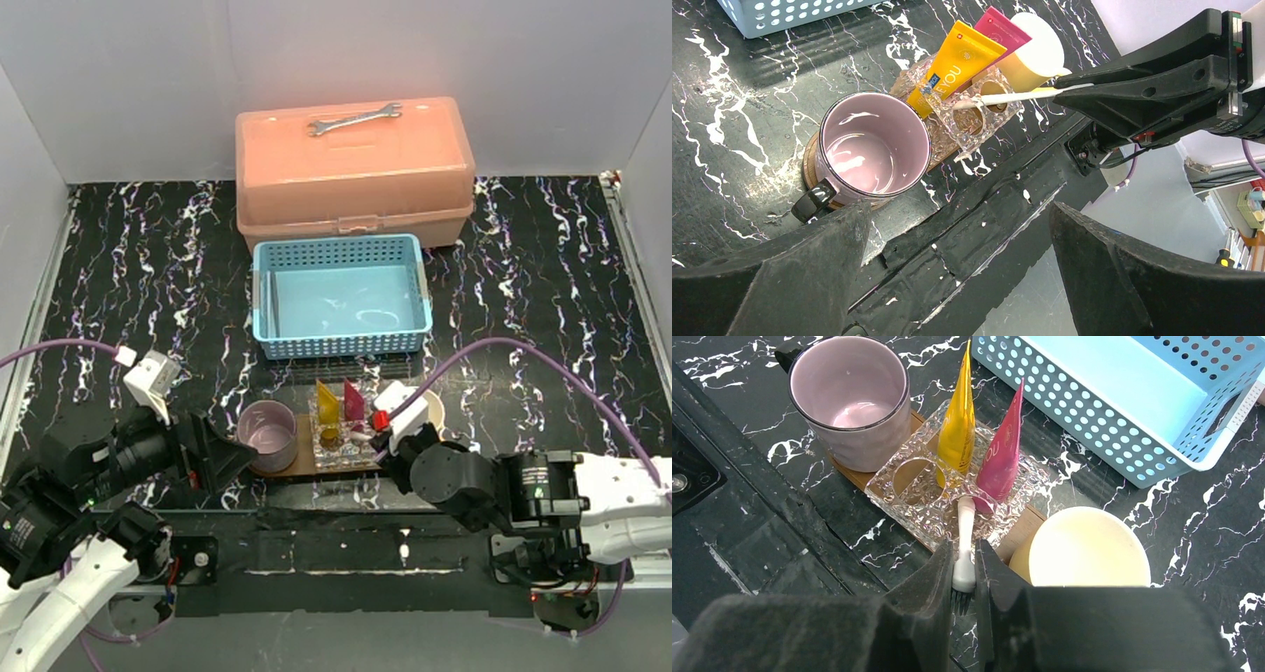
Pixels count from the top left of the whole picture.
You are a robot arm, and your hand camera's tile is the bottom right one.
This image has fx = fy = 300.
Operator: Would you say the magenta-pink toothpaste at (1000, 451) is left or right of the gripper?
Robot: My answer: right.
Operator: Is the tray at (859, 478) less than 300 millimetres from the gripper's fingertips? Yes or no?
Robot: yes
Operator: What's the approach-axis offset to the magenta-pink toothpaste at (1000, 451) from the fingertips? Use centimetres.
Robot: 6.2 centimetres more.
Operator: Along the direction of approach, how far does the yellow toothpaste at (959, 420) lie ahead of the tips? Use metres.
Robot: Around 0.072 metres forward.
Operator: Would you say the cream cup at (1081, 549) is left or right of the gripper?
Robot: For the cream cup at (1081, 549), it's right.
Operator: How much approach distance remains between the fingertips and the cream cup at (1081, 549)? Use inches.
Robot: 0.8 inches more.
